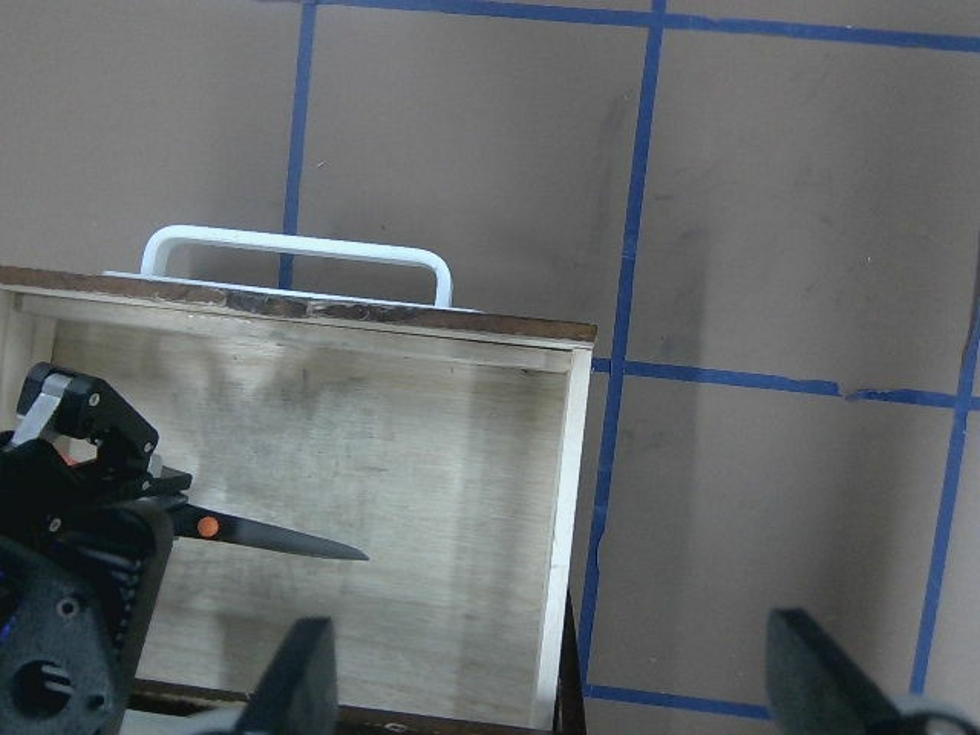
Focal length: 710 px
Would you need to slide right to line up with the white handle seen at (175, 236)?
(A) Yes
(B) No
(B)

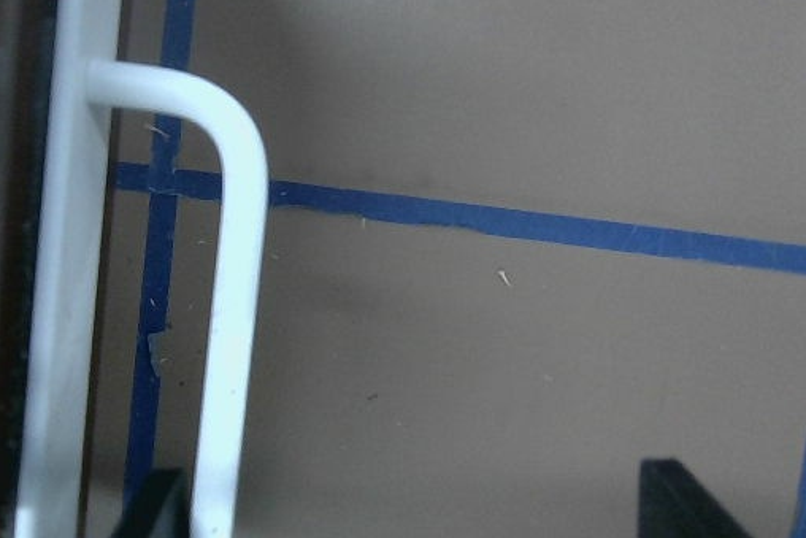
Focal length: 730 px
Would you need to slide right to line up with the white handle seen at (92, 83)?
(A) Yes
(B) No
(B)

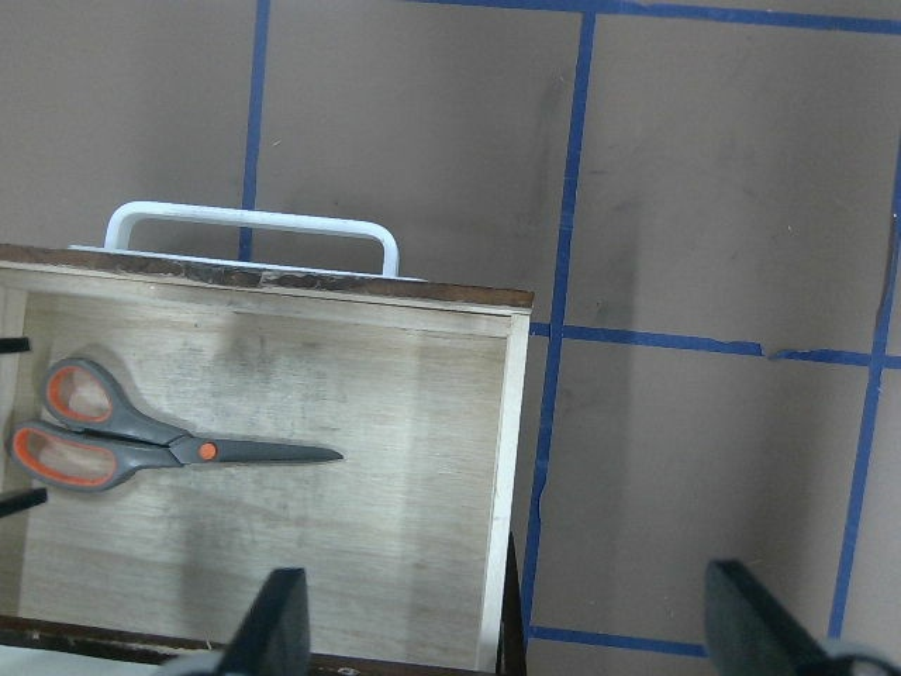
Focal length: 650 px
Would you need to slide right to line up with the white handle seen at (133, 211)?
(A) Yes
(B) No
(B)

